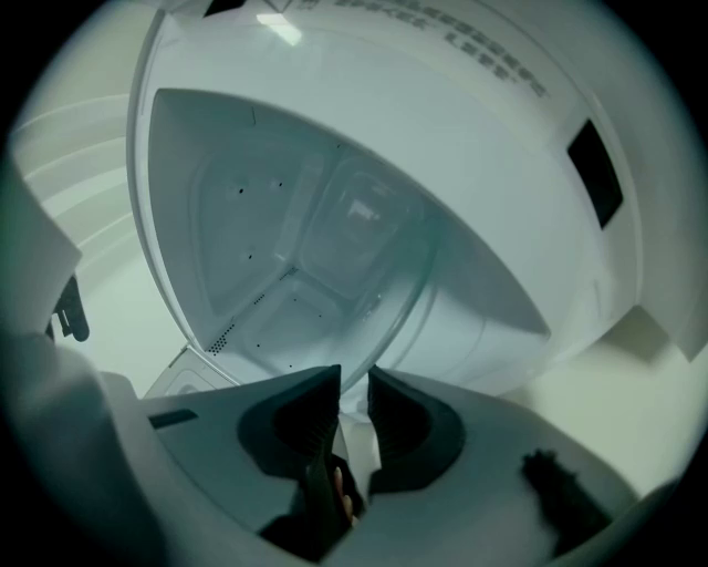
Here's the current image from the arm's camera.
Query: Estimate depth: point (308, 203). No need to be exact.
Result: roughly 0.24 meters
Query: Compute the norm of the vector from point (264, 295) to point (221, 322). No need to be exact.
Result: roughly 0.10 meters
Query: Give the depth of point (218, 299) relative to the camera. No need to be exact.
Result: roughly 0.18 meters
